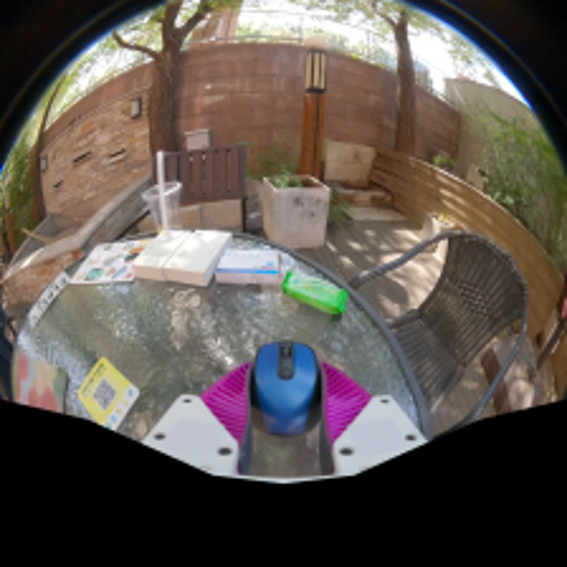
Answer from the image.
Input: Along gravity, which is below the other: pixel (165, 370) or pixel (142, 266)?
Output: pixel (165, 370)
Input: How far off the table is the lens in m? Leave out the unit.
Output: 0.220
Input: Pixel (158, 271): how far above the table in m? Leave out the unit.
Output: 0.017
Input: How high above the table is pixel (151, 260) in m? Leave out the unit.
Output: 0.027
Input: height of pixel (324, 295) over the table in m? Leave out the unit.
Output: 0.016
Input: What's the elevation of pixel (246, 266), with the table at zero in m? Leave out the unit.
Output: 0.019
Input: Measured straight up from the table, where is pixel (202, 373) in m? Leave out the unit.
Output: 0.000
